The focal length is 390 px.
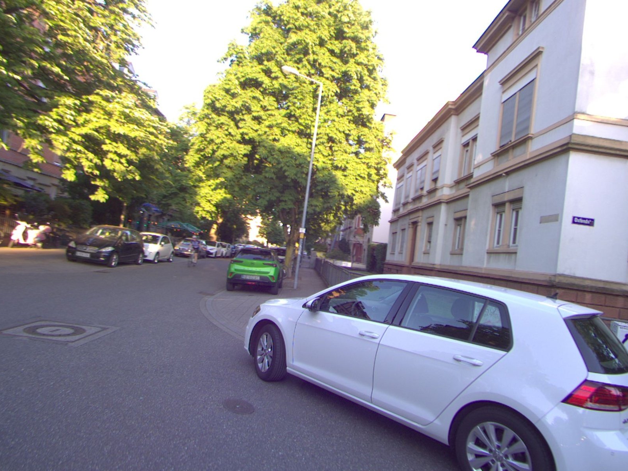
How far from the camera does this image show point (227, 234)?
6001 cm

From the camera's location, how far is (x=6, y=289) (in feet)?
26.1

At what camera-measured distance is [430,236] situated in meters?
22.2

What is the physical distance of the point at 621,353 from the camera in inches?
106

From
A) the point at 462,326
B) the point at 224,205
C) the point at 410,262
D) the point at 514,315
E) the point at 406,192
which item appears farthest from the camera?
the point at 224,205

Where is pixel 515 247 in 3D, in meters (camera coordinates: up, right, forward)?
(-0.37, 6.59, 12.51)

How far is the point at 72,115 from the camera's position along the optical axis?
504 inches

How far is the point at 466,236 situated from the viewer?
15947mm

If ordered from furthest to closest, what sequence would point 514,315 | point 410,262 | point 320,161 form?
1. point 410,262
2. point 320,161
3. point 514,315

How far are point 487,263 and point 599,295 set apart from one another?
427 cm

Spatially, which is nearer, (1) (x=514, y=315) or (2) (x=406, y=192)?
(1) (x=514, y=315)

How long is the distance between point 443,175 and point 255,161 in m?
10.4

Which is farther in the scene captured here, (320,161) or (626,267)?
(320,161)

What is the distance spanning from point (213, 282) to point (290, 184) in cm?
550

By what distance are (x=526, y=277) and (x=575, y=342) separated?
968 centimetres

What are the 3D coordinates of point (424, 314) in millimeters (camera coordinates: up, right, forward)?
(-744, 1091, 3765)

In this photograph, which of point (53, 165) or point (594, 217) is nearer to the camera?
point (594, 217)

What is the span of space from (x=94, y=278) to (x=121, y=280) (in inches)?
30.1

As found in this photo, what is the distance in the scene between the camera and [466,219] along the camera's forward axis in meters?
18.1

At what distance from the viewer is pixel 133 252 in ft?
56.4

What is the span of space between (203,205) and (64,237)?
1346 cm

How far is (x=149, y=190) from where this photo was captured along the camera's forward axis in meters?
27.1

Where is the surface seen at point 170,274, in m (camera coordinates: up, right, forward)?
(-1.58, -6.10, 16.50)
